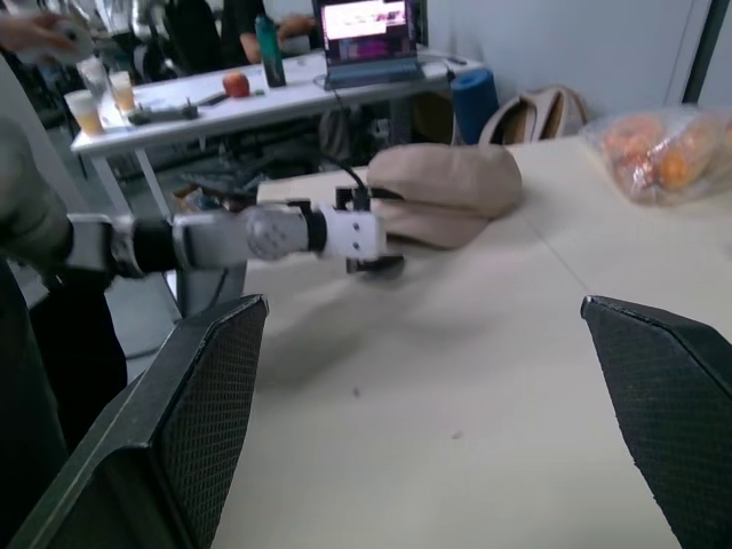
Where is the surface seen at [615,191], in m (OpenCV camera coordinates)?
(0.352, -0.114, 0.616)

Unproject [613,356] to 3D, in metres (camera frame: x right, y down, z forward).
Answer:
(0.051, 0.017, 0.091)

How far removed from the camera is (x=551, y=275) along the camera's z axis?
1.596ft

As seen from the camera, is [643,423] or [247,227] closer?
[643,423]

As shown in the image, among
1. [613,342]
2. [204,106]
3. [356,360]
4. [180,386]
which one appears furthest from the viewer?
[204,106]

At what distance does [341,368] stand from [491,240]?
259 mm

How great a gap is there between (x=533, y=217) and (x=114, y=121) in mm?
1116

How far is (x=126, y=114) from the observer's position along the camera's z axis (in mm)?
1174

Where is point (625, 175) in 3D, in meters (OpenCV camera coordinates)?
(0.351, -0.131, 0.593)

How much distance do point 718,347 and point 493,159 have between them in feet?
1.811

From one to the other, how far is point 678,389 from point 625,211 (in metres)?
0.582

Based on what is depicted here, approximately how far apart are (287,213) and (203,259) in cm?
9.2

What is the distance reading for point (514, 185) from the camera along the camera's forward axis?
59.2 cm

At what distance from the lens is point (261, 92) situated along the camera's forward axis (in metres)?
1.310

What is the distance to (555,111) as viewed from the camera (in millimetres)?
1102

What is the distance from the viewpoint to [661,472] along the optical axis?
0.076 meters

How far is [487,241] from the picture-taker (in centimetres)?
55.0

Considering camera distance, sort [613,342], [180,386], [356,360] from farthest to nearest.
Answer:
1. [356,360]
2. [613,342]
3. [180,386]

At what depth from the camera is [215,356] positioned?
0.236ft

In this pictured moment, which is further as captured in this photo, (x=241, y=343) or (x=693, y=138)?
(x=693, y=138)

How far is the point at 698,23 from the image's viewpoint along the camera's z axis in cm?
80.9

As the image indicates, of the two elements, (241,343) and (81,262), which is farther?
(81,262)

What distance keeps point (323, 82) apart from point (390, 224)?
0.924 meters
